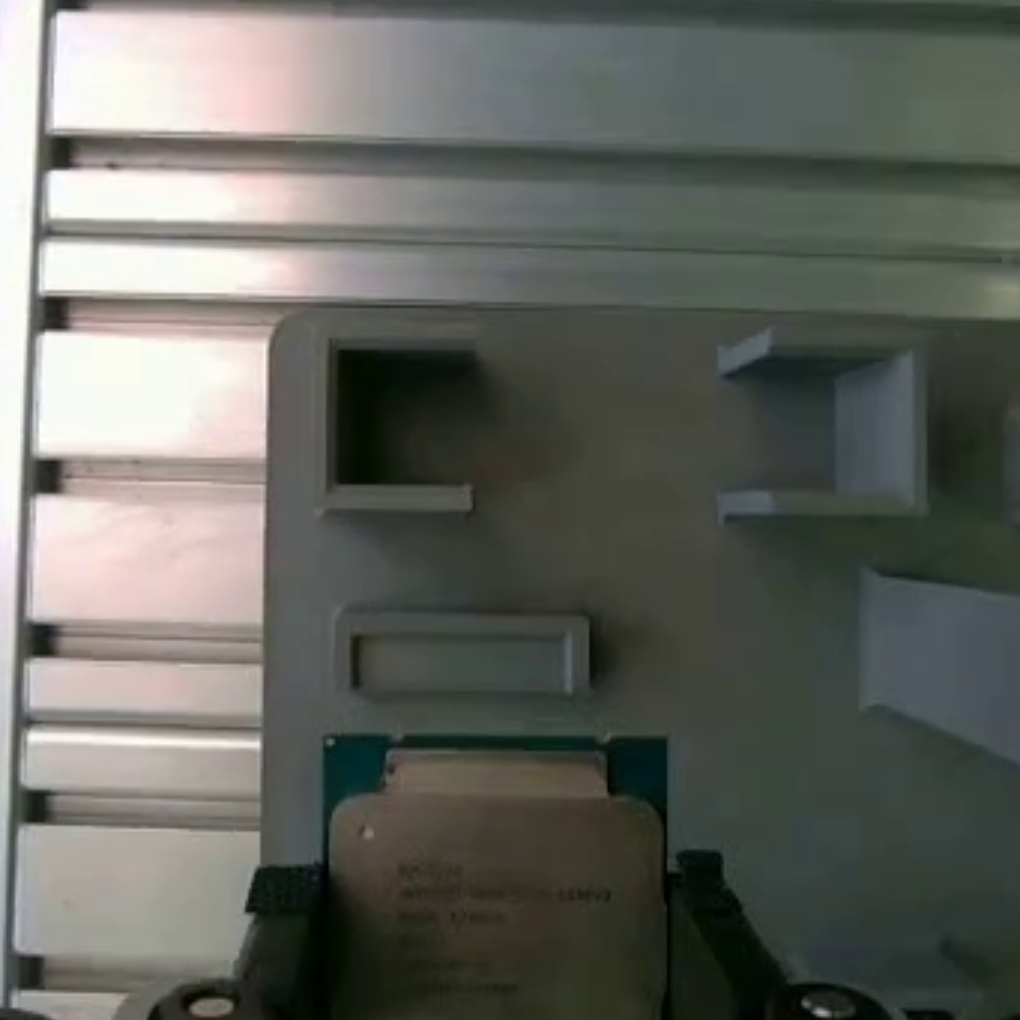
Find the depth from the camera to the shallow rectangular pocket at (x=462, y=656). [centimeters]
27.0 centimeters from the camera.

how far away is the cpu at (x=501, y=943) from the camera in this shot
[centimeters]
The cpu at (x=501, y=943) sits about 14.9 centimeters away.

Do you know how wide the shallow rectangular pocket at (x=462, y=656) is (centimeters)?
Probably around 1.8 centimeters.

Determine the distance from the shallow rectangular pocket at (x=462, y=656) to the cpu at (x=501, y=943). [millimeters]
I'd say 121 millimeters.

